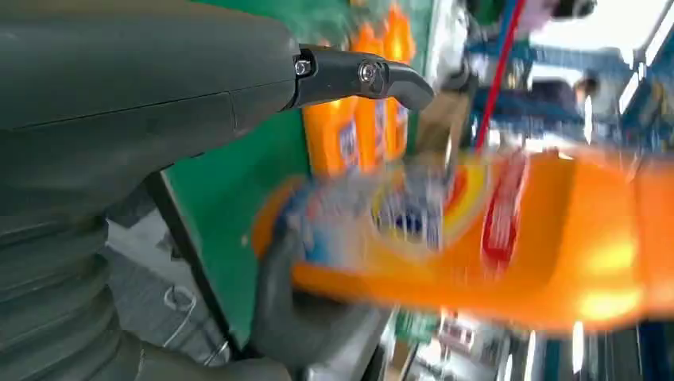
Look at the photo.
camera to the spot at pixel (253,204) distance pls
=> 16.9 inches
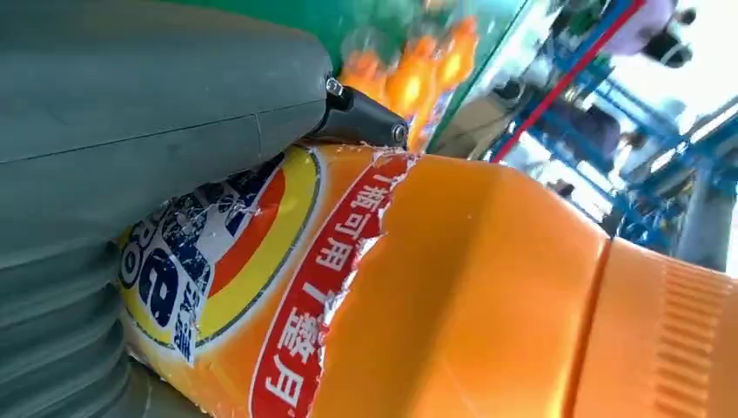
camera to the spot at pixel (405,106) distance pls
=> 19.4 inches
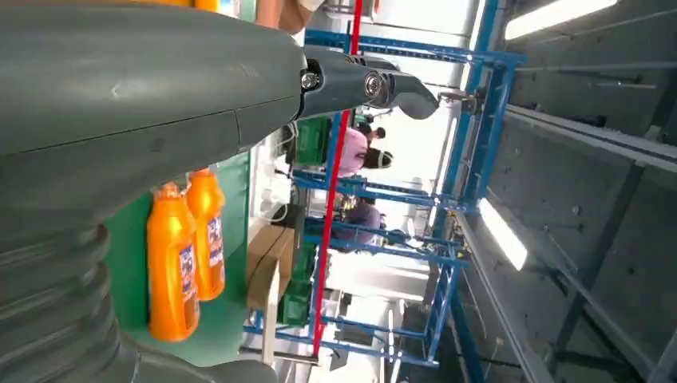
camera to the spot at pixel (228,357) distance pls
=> 39.2 inches
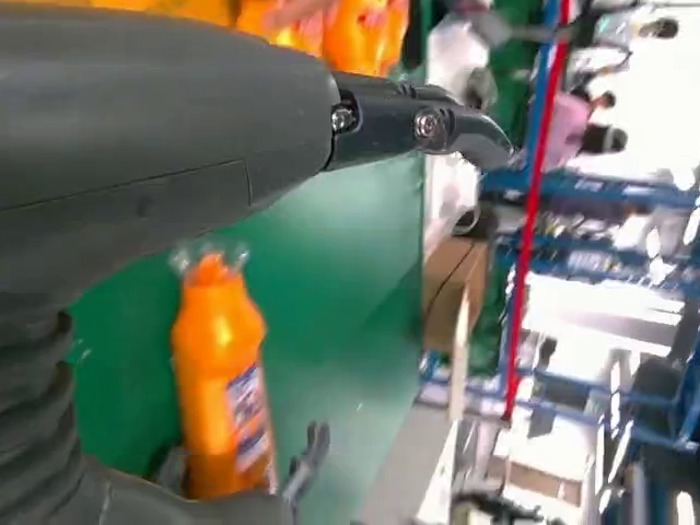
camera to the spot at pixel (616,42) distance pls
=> 106.4 inches
